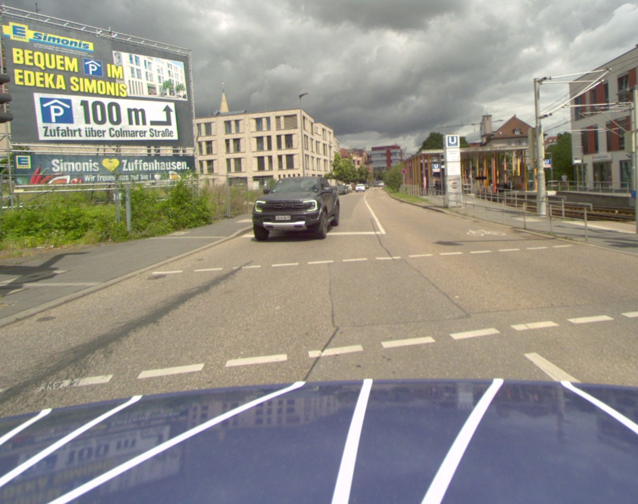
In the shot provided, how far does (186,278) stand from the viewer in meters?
7.75

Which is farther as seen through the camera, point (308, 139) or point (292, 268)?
point (308, 139)

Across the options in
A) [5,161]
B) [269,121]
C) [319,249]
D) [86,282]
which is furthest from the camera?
[269,121]

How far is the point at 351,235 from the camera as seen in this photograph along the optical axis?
40.8ft

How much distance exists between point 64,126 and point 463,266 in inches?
555

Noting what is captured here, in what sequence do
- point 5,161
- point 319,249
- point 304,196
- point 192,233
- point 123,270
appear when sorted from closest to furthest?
1. point 123,270
2. point 319,249
3. point 304,196
4. point 192,233
5. point 5,161

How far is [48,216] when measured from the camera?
43.0 feet

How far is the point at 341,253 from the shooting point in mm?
9445

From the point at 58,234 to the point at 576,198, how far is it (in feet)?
106

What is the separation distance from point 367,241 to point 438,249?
2.31 metres

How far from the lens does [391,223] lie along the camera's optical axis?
1562 cm

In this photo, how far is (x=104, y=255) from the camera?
34.5 ft

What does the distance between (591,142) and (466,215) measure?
30.7 metres

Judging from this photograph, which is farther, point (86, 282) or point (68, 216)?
point (68, 216)

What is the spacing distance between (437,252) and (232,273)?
15.3 ft

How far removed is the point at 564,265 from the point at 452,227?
651 cm

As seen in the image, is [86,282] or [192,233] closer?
[86,282]

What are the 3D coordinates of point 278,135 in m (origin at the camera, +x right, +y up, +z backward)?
(-6.57, 19.92, -64.64)

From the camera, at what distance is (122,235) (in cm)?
1202

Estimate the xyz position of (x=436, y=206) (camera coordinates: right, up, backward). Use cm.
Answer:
(732, 277, -2285)

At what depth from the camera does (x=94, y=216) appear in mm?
12047

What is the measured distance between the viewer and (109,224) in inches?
484

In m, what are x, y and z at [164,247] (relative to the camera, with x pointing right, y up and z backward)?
(-4.10, 0.21, -11.27)
